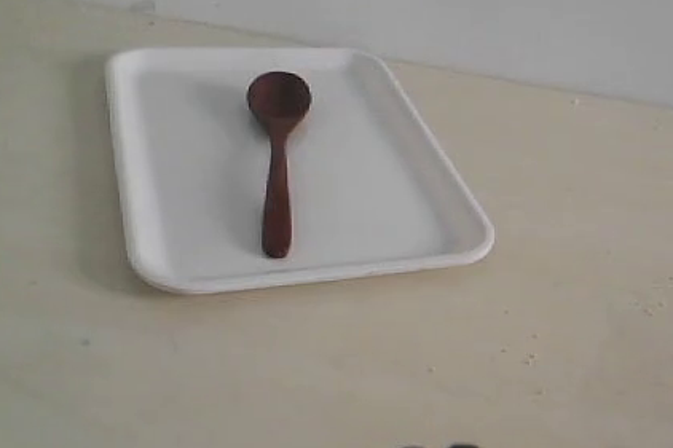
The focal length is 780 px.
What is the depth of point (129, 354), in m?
0.356
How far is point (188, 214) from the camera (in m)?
0.437
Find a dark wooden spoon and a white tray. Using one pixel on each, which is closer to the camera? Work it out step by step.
Dark wooden spoon: pixel (279, 96), depth: about 53.2 cm
White tray: pixel (381, 206), depth: about 47.7 cm
Comparison: 47.7 < 53.2
Answer: white tray
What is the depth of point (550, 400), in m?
0.378
